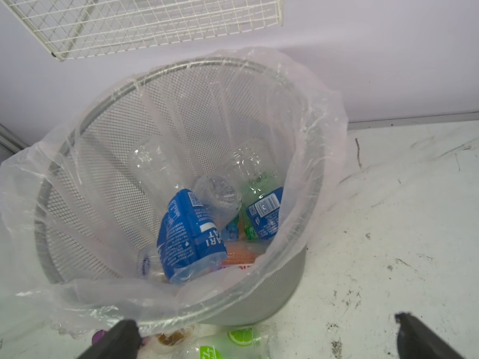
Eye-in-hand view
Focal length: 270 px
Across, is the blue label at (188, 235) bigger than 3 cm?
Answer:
yes
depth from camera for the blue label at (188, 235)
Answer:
The camera is 27 cm from the blue label at (188, 235).
